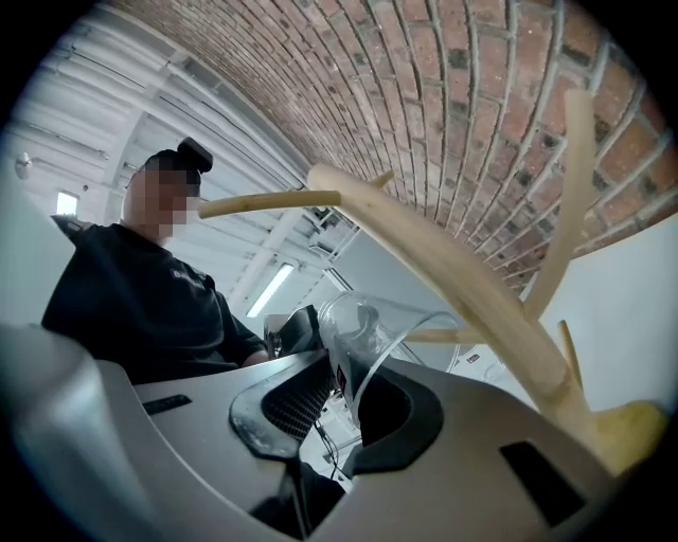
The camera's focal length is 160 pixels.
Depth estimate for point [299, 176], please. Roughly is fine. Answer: 1.4 meters
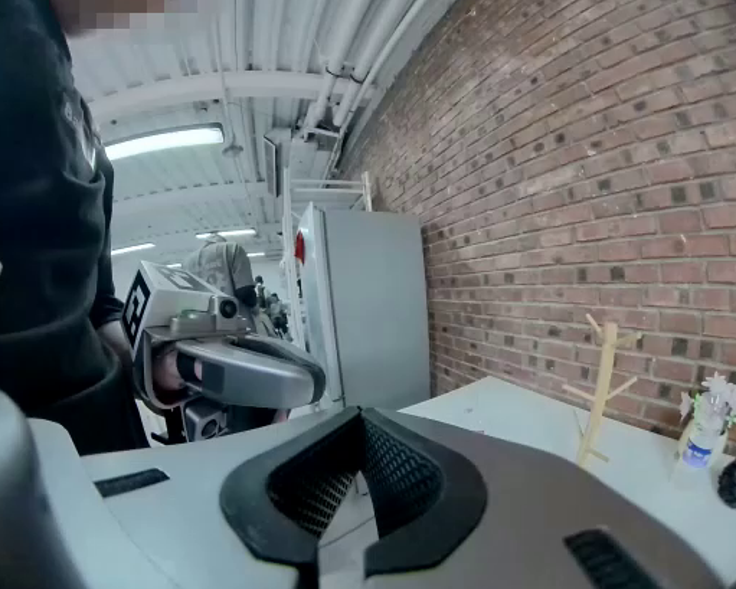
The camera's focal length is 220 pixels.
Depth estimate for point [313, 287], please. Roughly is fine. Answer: 0.9 meters
